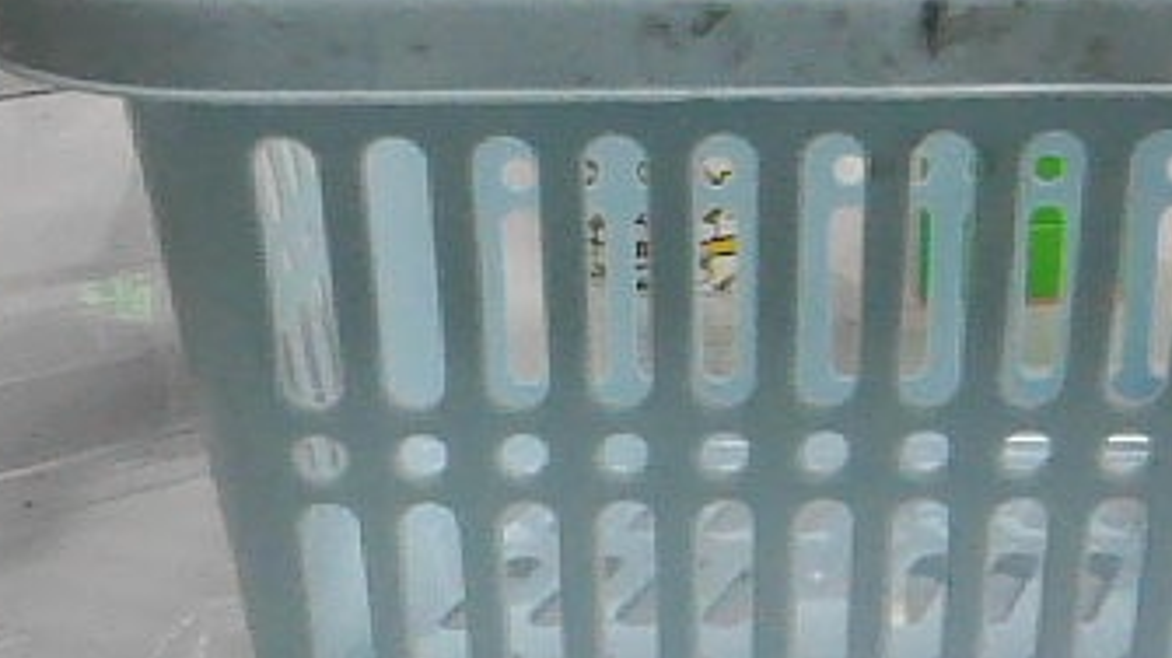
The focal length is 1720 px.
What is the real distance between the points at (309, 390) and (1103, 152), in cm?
15.0
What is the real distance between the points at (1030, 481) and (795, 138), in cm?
8.2
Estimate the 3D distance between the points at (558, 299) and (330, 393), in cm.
4.7
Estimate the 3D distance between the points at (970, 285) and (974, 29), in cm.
5.5
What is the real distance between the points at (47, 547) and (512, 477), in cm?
21.5
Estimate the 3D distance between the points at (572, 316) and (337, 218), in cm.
4.5
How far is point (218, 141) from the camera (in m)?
0.298
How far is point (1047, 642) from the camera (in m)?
0.344
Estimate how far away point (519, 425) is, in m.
0.322
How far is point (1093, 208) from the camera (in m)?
0.301
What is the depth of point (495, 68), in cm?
27.1
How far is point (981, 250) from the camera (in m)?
0.306
